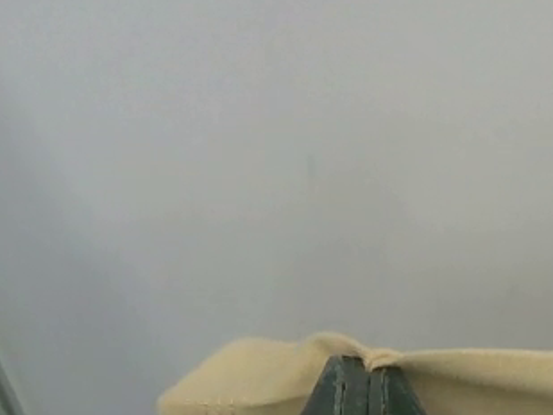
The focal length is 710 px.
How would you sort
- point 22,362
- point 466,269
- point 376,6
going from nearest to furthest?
1. point 376,6
2. point 466,269
3. point 22,362

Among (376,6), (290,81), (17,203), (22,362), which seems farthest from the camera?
(22,362)

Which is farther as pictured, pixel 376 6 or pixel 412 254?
pixel 412 254

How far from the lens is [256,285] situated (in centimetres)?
47.9

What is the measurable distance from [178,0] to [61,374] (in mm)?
302

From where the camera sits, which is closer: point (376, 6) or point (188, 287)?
point (376, 6)

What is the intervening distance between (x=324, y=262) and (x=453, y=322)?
0.324 feet

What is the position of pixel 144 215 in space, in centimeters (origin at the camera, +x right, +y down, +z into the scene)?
(-8.3, 0.6, 47.0)

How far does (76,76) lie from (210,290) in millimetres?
157

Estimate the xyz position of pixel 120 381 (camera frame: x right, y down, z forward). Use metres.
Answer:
(-0.118, 0.134, 0.547)

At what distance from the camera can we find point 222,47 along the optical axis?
41.2cm

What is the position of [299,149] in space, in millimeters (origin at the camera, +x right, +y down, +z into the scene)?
(15, -34, 430)

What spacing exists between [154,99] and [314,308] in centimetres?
16.8

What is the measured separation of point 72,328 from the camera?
526 mm

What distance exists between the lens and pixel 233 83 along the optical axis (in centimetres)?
42.0

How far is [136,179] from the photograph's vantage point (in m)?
0.459

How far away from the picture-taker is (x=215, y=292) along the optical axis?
1.601 ft

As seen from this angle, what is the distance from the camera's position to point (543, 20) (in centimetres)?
37.0

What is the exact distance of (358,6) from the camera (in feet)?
1.271

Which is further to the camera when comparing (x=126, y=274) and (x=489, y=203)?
(x=126, y=274)

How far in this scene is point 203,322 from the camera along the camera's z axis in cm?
50.4

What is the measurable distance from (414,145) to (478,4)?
0.086 metres

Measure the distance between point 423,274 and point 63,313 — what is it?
0.258 meters
